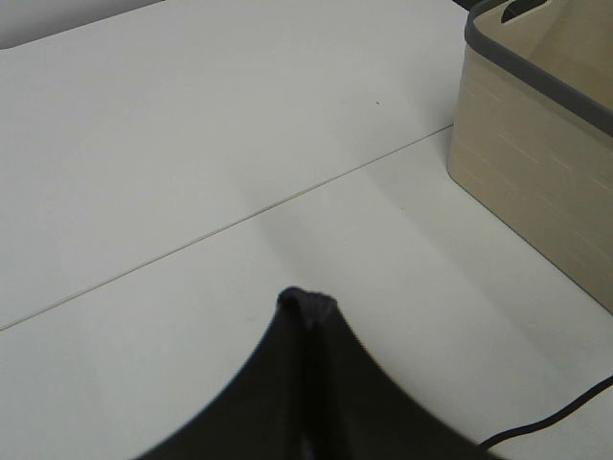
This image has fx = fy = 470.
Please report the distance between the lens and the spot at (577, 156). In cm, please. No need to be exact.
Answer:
42 cm.
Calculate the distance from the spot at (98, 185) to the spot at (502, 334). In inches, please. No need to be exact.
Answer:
21 in.
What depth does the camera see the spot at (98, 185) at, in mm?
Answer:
652 mm.
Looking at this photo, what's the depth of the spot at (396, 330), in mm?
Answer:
492 mm.
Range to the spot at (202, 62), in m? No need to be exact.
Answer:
0.81 m.
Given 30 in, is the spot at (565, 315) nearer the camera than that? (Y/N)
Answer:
Y.
